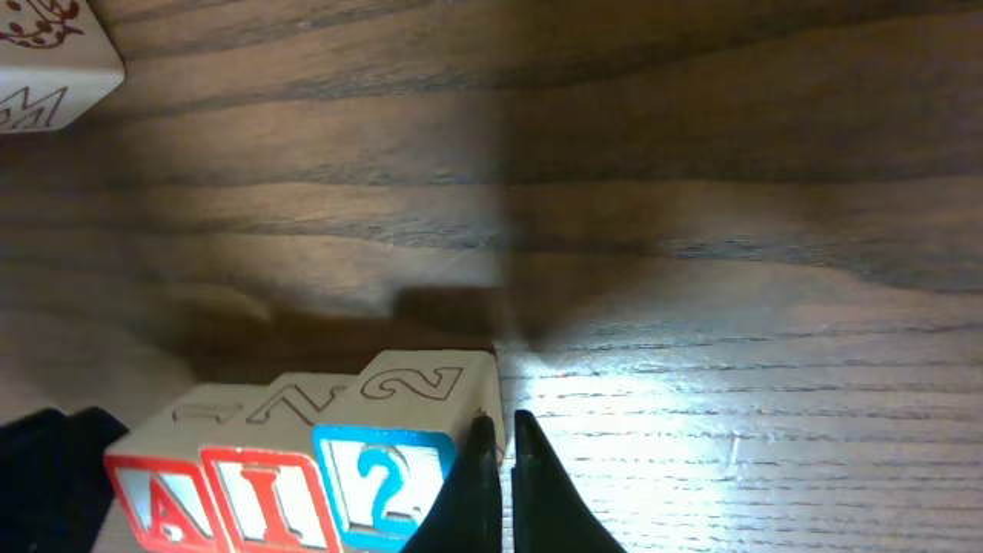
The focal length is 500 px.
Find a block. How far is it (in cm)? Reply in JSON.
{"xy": [390, 430], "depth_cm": 9.0}
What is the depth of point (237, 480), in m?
0.104
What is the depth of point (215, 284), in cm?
12.7
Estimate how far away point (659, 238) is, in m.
0.095
